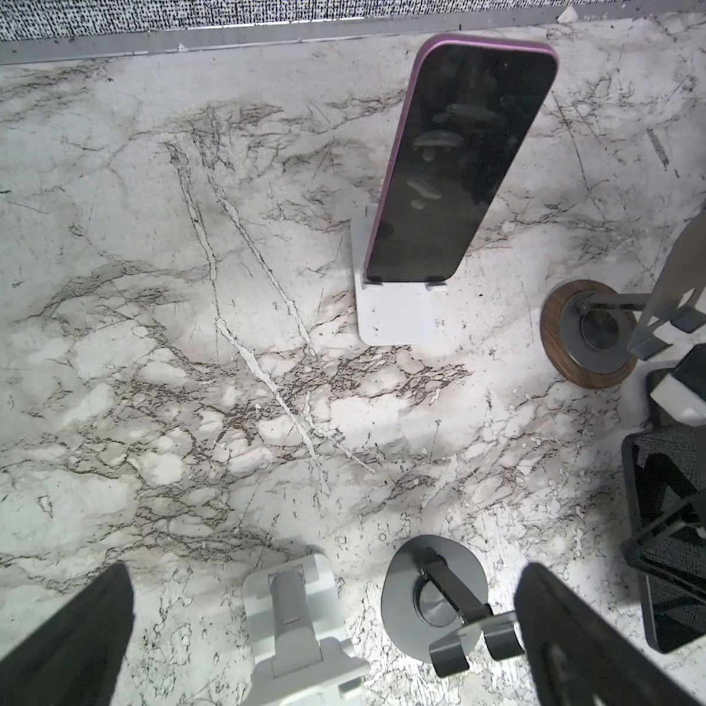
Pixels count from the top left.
Judged from the camera's view, is the sentence 'the purple-edged phone at 480,82 is not on the gripper's left' false or true? Format: JSON Answer: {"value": "true"}
Which side of the purple-edged phone at 480,82 is its far side from the gripper, right or left, as the camera sees it? Format: JSON Answer: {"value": "right"}
Which way should a virtual pan shift the view, left or right, so that the round stand at 586,342 drifts toward the centre? Format: JSON Answer: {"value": "right"}
